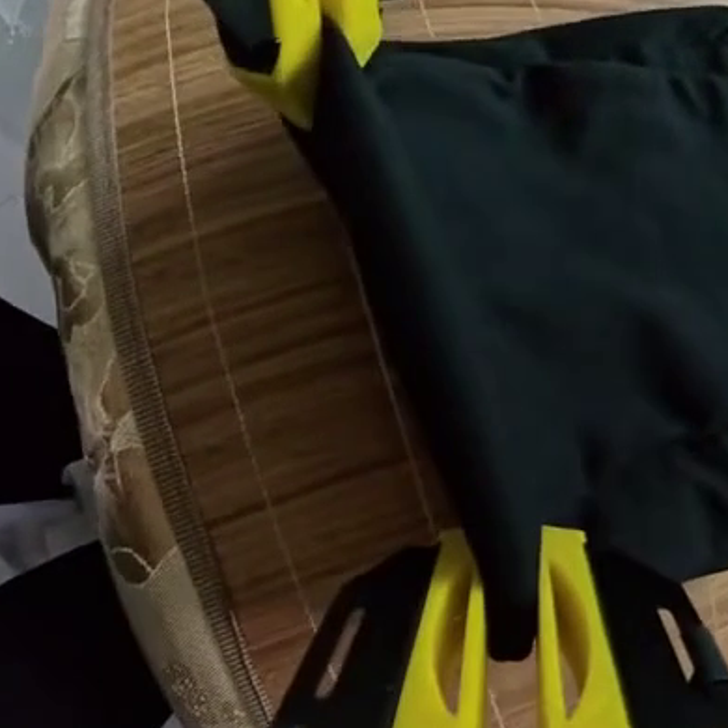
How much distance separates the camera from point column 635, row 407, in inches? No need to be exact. about 8 in
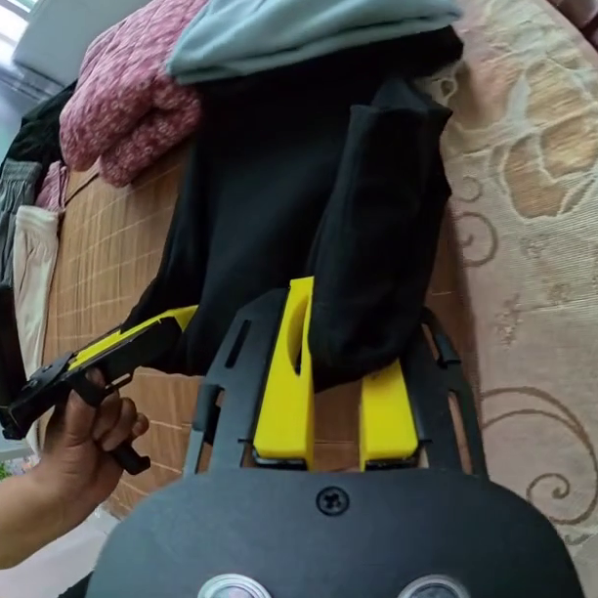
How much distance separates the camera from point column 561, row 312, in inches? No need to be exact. about 5 in
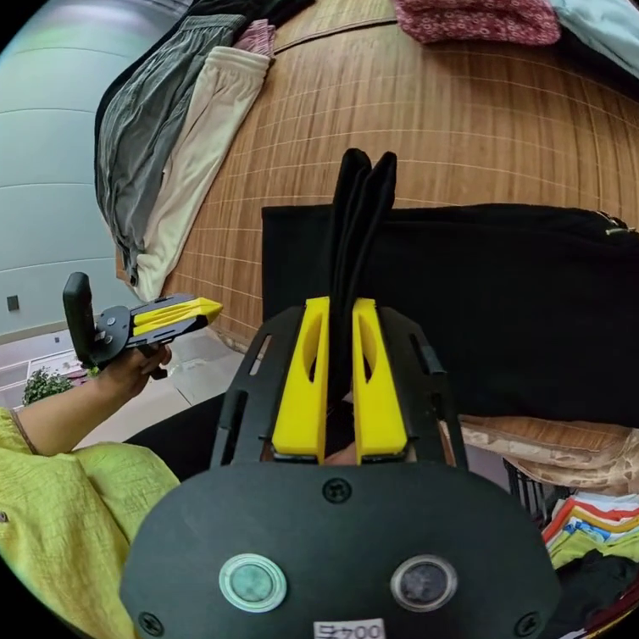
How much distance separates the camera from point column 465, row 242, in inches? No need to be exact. about 9 in
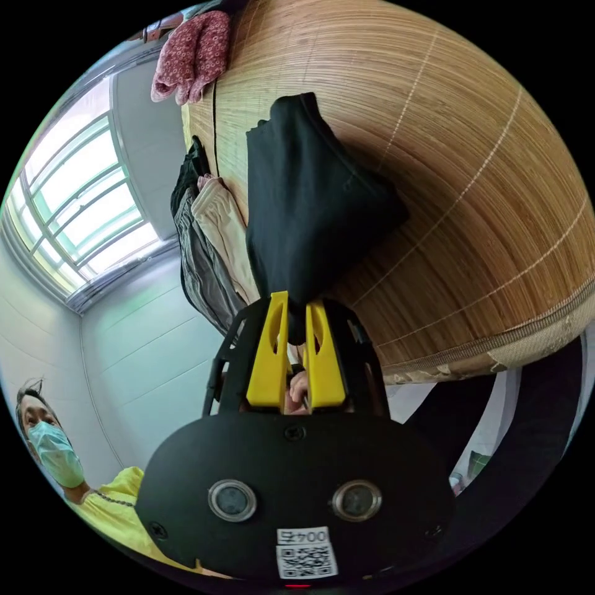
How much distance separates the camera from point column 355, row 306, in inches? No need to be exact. about 8 in
